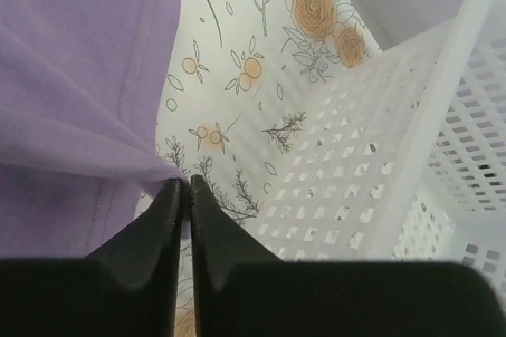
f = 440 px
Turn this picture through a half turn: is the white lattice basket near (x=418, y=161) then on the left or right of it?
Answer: left
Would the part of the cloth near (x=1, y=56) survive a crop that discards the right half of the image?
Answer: yes
